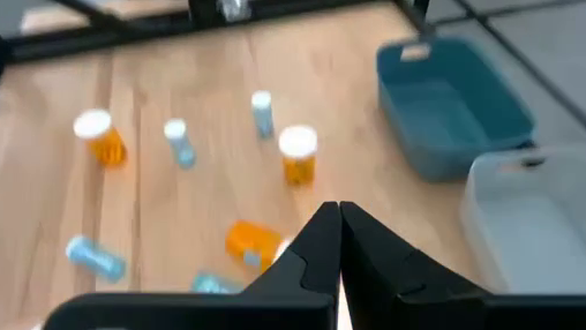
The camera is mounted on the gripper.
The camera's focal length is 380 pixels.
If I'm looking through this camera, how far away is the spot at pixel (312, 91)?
Approximately 58.0 centimetres

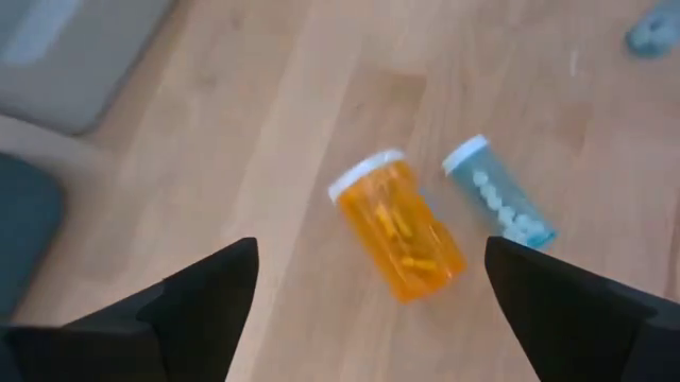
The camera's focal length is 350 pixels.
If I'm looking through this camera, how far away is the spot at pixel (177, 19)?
Approximately 26.1 centimetres

